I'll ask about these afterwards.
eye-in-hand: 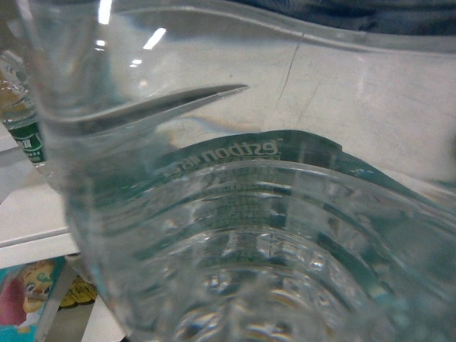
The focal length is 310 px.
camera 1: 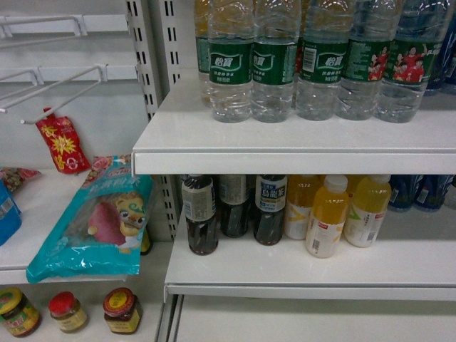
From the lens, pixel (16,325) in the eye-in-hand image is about 55 cm away.
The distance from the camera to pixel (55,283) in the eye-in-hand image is 63 cm.
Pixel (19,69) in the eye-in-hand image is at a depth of 38 cm.
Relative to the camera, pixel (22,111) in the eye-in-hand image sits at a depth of 40 cm.
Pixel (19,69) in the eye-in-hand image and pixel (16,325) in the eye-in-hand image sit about 46 cm from each other.
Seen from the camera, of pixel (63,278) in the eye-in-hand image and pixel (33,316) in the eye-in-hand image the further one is pixel (63,278) in the eye-in-hand image.
